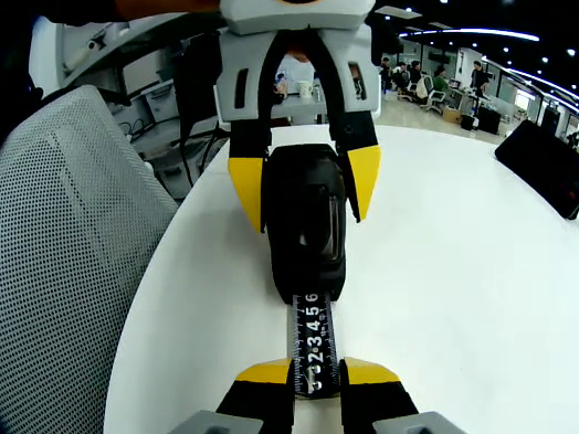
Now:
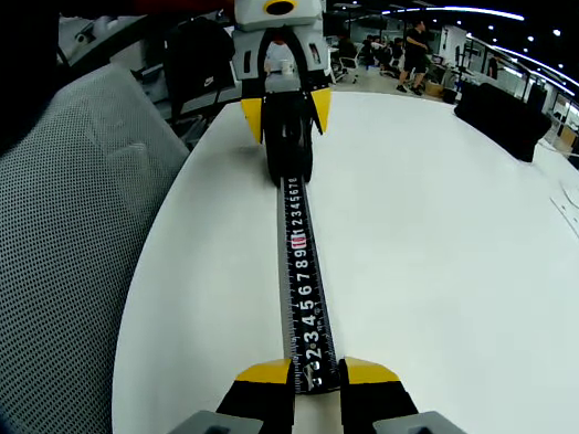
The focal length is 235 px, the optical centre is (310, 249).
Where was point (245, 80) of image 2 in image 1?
[236, 121]
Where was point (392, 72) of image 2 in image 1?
[410, 96]
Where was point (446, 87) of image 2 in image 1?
[464, 113]
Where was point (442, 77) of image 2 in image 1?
[459, 103]
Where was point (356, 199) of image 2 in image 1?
[400, 329]
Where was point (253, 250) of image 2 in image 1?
hidden
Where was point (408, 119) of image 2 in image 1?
[450, 168]
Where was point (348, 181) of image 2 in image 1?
[389, 292]
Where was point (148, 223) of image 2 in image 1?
[121, 312]
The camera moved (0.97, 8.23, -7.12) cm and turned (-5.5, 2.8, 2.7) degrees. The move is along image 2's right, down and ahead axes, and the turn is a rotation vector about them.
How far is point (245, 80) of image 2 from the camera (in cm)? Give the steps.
In image 1: (236, 121)
Lens distortion: too large to triangulate
Depth by eye ~ 17.8 cm
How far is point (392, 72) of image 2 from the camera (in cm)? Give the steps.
In image 1: (410, 96)
Lens distortion: too large to triangulate
Depth by eye ~ 354.6 cm
